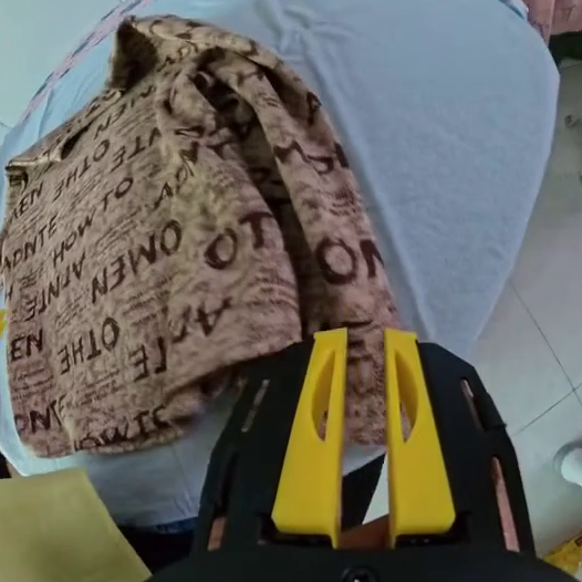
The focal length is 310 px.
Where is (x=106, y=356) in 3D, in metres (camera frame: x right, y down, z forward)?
(-0.230, 0.069, 0.347)

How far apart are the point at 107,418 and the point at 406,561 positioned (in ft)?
1.309

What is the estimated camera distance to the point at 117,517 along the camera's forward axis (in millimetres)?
323

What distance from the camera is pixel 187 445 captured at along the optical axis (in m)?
0.294

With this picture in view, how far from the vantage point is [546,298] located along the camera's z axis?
84.6 centimetres

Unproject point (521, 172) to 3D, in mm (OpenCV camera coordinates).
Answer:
(218, -131, 241)

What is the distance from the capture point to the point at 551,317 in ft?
2.716

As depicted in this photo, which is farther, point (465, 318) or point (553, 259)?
point (553, 259)

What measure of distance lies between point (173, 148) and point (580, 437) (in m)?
1.424

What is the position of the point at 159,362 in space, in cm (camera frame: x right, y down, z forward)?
(-14.2, 7.0, 31.4)

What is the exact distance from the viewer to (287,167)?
26.6 centimetres

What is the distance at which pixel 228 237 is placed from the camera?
11.25 inches

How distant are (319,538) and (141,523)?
414mm

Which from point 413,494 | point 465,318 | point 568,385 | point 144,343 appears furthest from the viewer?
point 568,385

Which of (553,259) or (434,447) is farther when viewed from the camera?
(553,259)

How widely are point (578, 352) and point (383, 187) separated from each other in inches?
43.58

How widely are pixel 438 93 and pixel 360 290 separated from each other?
244 mm

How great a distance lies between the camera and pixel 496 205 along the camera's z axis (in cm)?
24.3

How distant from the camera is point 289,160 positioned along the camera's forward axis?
0.874 ft

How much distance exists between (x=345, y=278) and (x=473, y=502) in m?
0.201

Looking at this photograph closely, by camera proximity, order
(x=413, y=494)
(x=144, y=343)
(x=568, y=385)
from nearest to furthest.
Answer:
(x=413, y=494), (x=144, y=343), (x=568, y=385)

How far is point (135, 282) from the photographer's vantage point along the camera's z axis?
34.6cm

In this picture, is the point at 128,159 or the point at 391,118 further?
the point at 128,159
